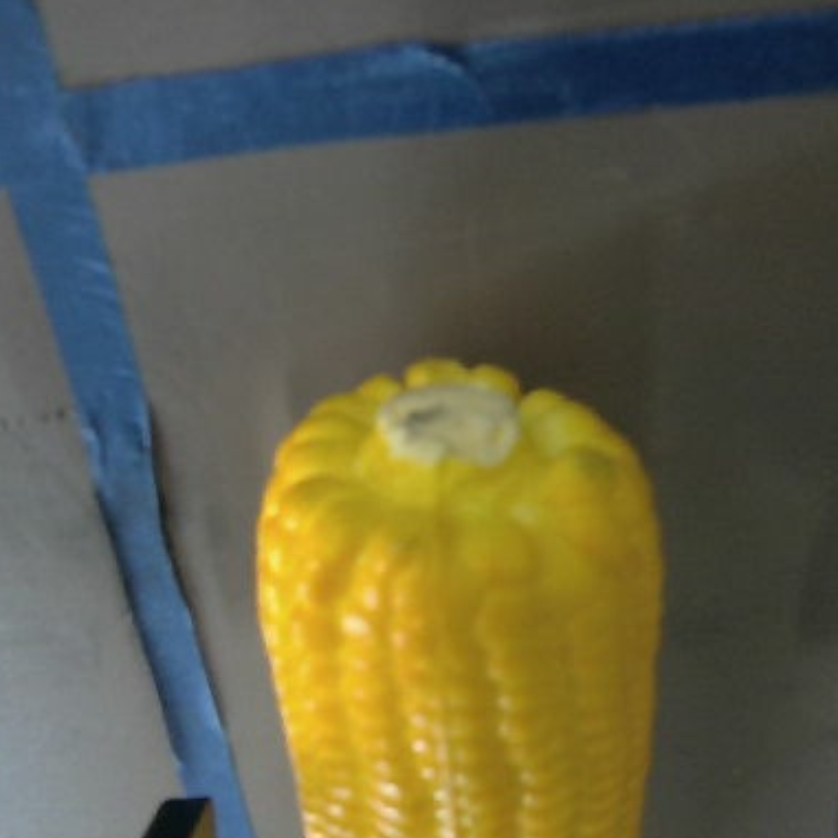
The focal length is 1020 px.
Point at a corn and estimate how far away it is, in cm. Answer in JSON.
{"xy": [460, 559], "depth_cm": 11.0}
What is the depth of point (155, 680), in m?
0.172
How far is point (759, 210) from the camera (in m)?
0.133
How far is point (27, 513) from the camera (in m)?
0.152
